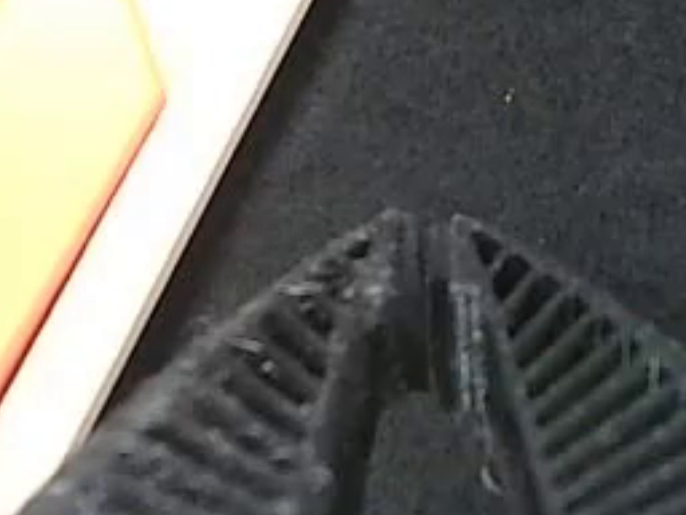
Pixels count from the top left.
**Question:** In this picture, how far from the camera is the point at 199,221? Round it.
**Answer:** approximately 17 centimeters

**Question:** What's the distance to the point at 215,392 from the camera position? Round it.
**Answer:** approximately 11 centimeters

**Question:** In the actual world, the point at 143,291 is how far from the point at 263,175? Round it.
**Answer:** approximately 2 centimeters

**Question:** Depth estimate for the point at 261,202, please. Round it.
**Answer:** approximately 17 centimeters

**Question:** From the viewpoint of this shot, is the point at 143,291 under 30 centimeters away?
**Answer:** yes

**Question:** How far apart are the point at 357,4 and the point at 199,221 in real space, point to point? Round it.
**Answer:** approximately 4 centimeters

**Question:** Depth reading at the point at 263,175? Round it.
**Answer:** approximately 17 centimeters

**Question:** I'm wondering how far the point at 215,392 is from the point at 261,202. Round it.
**Answer:** approximately 6 centimeters

